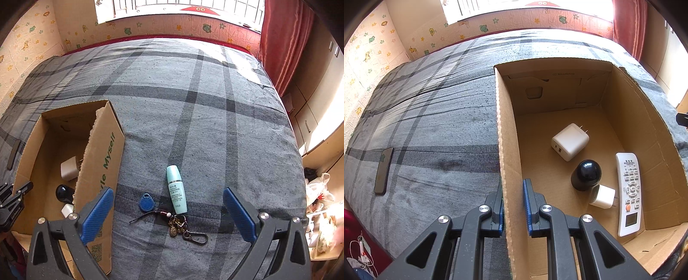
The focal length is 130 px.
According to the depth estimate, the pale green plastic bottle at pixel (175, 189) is 0.212 m from the camera.
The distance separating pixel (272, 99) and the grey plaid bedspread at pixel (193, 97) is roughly 0.306 m.
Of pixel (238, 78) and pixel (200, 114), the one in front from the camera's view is pixel (200, 114).
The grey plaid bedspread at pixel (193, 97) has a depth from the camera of 0.348 m.
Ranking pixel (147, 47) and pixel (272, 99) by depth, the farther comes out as pixel (147, 47).
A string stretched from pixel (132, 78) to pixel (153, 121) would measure 0.222 m.
